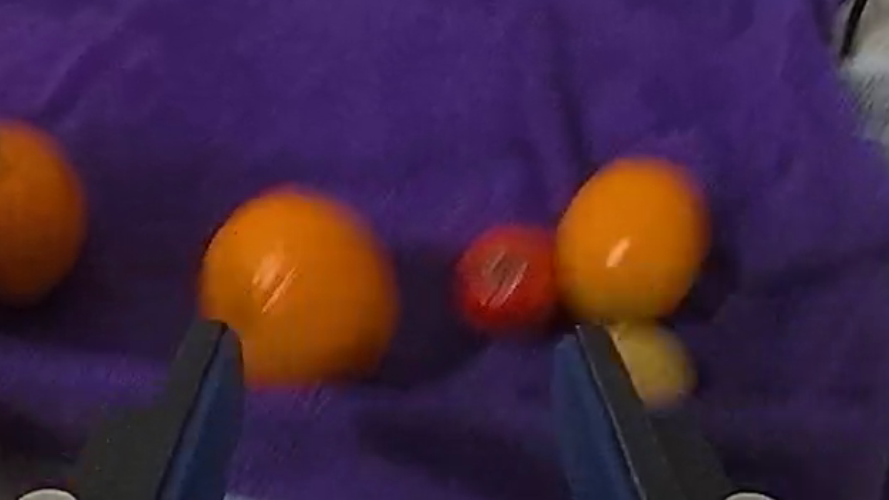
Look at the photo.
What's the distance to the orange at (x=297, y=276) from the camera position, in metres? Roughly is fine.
0.17
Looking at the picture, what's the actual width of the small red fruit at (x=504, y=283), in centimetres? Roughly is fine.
2
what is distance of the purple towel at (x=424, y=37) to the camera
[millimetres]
270
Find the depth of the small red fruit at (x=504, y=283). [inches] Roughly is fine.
7
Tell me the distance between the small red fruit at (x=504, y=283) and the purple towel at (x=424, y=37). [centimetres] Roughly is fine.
11
